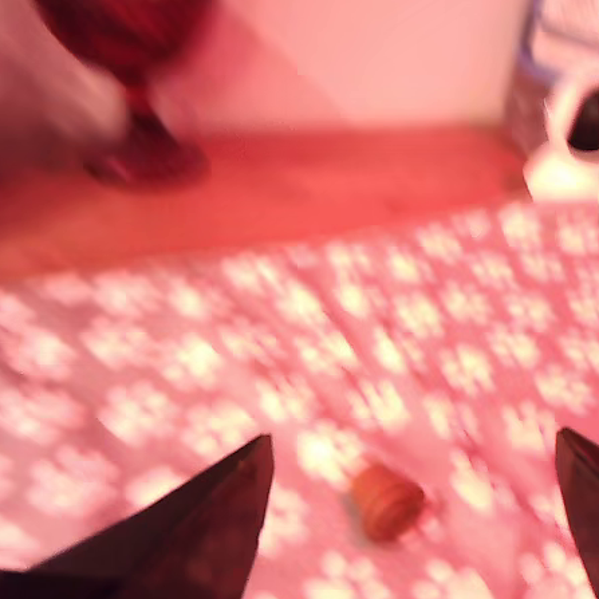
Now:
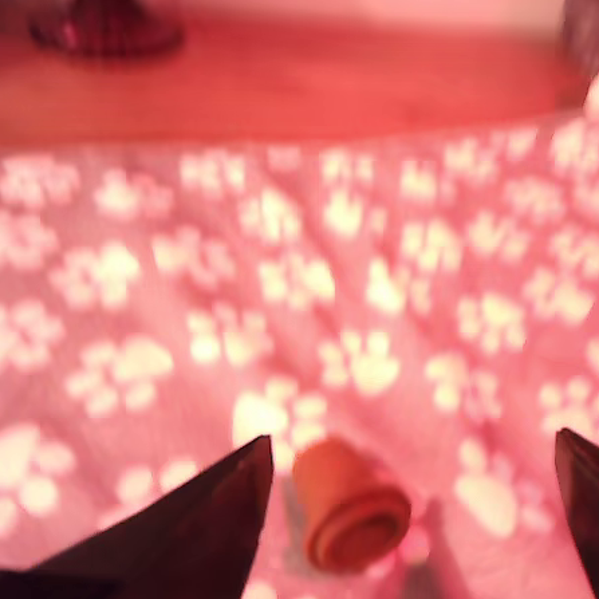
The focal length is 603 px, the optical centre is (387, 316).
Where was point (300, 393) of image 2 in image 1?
[339, 429]
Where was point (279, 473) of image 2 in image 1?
[333, 483]
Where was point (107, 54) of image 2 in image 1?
[149, 179]
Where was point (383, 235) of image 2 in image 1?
[381, 309]
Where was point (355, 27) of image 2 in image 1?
[337, 133]
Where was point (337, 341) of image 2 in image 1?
[357, 390]
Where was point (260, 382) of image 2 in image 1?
[311, 425]
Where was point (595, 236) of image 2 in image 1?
[537, 295]
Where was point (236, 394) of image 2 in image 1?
[296, 434]
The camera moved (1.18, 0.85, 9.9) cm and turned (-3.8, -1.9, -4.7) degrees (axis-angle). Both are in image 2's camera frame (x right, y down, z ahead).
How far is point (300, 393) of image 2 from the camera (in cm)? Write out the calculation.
Match in image 1: (339, 429)
Lens distortion: small
With the camera's turn undone = (339, 429) rotated by (3.8, 1.9, 4.7) degrees = (352, 384)
Disparity in x = 352 − 300 = 52 px
Pixels from centre = 352 − 387 = -35 px
Depth = (focal length × move right − pixels from centre × move ahead) ÷ disparity = (603 × 1.18 − (-35) × 9.9) ÷ 52 = (711.54 − (-346.5)) ÷ 52 = 1058.04 ÷ 52 = 20.3 cm
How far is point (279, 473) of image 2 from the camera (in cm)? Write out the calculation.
Match in image 1: (333, 483)
Lens distortion: small
With the camera's turn undone = (333, 483) rotated by (3.8, 1.9, 4.7) degrees = (342, 436)
Disparity in x = 342 − 279 = 63 px
Pixels from centre = 342 − 387 = -45 px
Depth = (focal length × move right − pixels from centre × move ahead) ÷ disparity = (603 × 1.18 − (-45) × 9.9) ÷ 63 = (711.54 − (-445.5)) ÷ 63 = 1157.04 ÷ 63 = 18.4 cm
